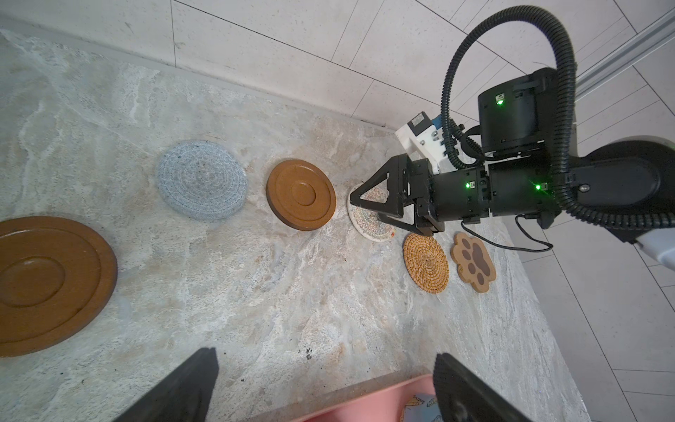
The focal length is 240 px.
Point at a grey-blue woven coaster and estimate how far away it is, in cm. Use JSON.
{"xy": [202, 183], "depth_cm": 30.0}
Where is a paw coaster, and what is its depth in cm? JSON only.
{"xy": [469, 255], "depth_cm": 49.4}
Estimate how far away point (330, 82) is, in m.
0.45
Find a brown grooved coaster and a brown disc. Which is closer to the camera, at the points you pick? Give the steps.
Brown grooved coaster: pixel (425, 258), depth ≈ 43.3 cm
Brown disc: pixel (57, 258), depth ≈ 21.5 cm
Comparison: 21.5 < 43.3
Answer: brown disc
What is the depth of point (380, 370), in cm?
31.7
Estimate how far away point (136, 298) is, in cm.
23.4
